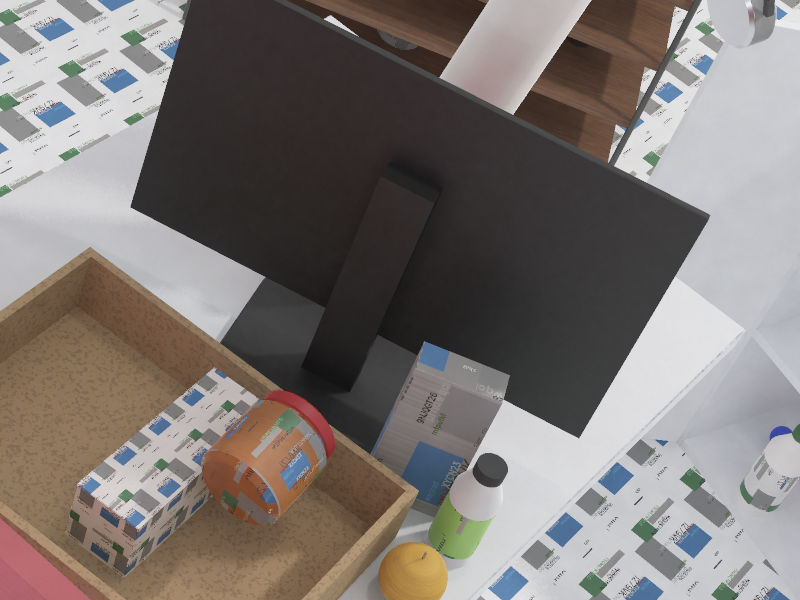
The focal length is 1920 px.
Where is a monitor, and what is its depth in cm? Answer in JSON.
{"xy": [399, 220], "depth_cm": 176.6}
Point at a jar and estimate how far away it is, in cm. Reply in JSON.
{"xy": [268, 457], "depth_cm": 166.5}
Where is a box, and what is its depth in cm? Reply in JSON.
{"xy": [439, 422], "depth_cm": 177.2}
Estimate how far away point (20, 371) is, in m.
1.821
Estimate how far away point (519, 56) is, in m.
1.855
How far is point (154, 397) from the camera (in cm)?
185.0
